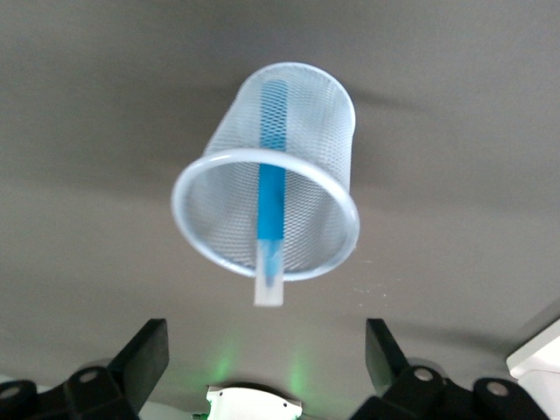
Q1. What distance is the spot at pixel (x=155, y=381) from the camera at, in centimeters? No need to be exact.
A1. 13 cm.

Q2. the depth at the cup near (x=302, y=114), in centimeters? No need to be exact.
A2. 16 cm.

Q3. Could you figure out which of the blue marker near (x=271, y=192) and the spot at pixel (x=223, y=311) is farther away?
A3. The spot at pixel (x=223, y=311).

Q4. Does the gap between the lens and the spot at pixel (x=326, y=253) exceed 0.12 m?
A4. Yes.

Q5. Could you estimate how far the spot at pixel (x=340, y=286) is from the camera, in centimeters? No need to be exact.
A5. 37 cm.

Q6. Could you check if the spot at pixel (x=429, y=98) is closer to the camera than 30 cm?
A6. Yes.

